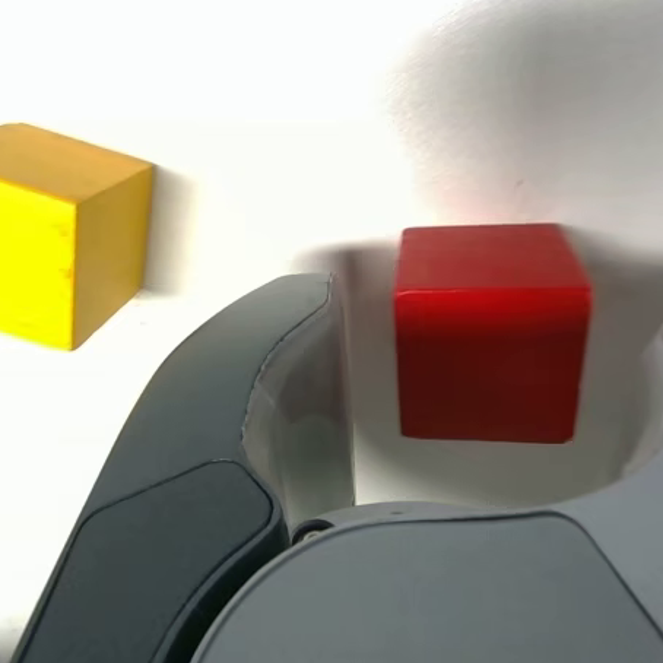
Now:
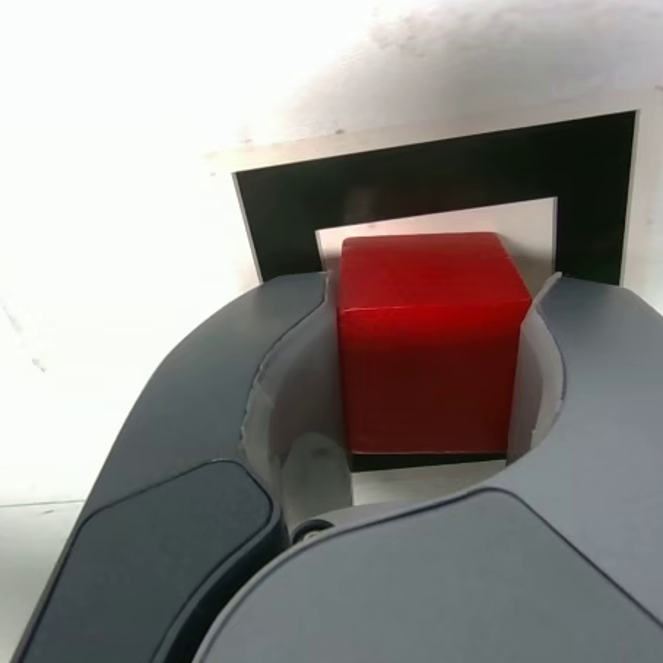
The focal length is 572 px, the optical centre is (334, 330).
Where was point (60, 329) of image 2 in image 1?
hidden
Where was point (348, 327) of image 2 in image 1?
moved
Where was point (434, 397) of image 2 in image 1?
moved
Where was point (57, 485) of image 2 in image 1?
out of view
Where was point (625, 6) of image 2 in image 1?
hidden
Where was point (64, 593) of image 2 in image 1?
on the gripper
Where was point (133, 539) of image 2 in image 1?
on the gripper
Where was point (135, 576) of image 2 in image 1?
on the gripper
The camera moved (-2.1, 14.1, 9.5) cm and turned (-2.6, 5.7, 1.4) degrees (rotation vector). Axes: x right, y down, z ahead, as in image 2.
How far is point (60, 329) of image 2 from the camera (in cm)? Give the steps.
Same point in image 1: hidden, so can't triangulate
Depth ≈ 17.1 cm
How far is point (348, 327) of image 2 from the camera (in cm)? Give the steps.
Same point in image 1: it moved, so can't triangulate
Depth ≈ 11.2 cm
